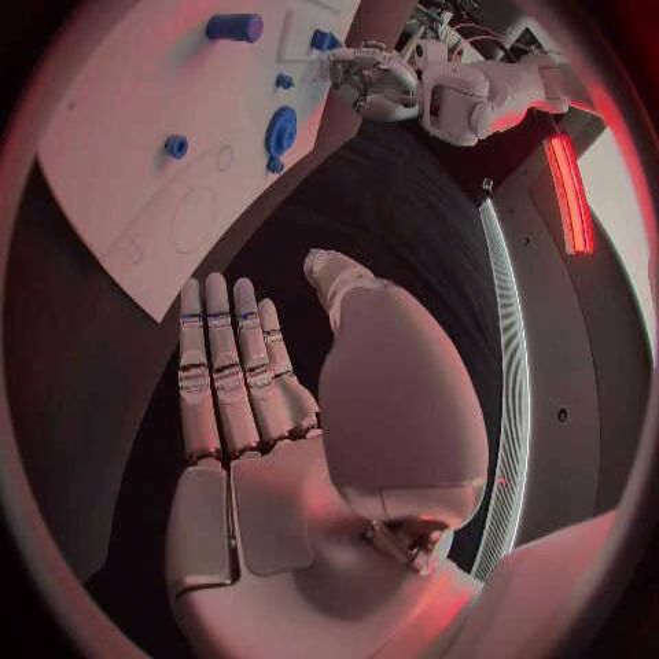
The distance between the camera and pixel x=243, y=242 comes out to 310 mm.
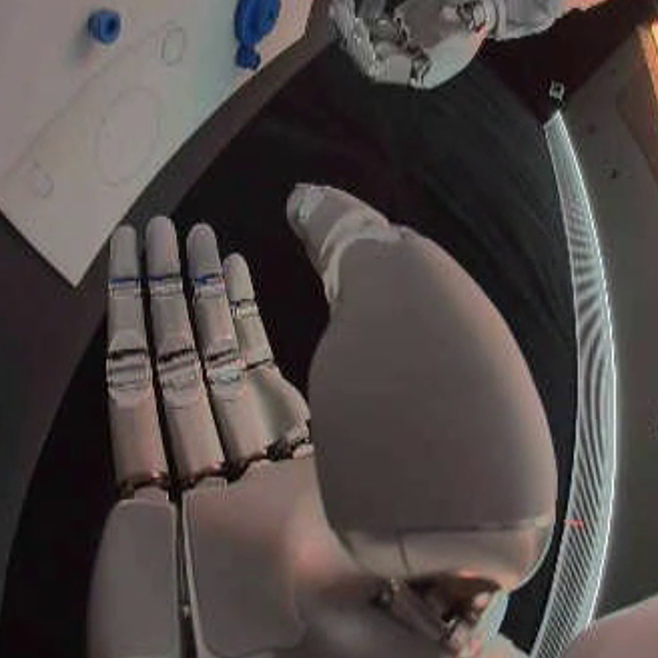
The distance between the camera and pixel x=281, y=27 comes out to 238 mm.
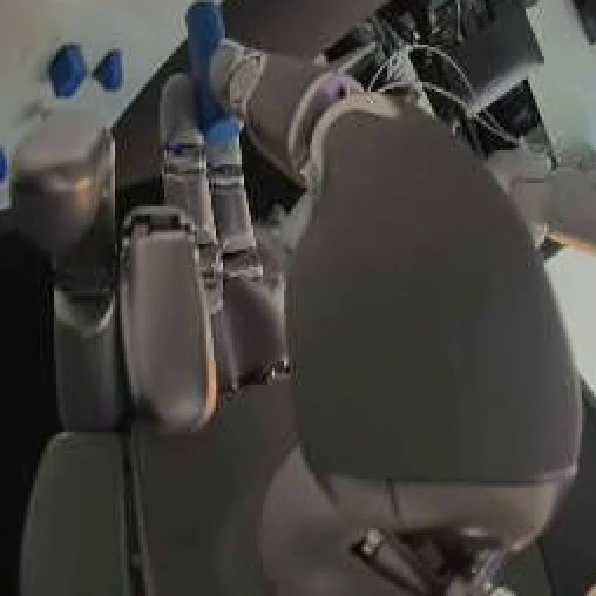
The distance between the camera and pixel x=273, y=36 comes out to 333 mm.
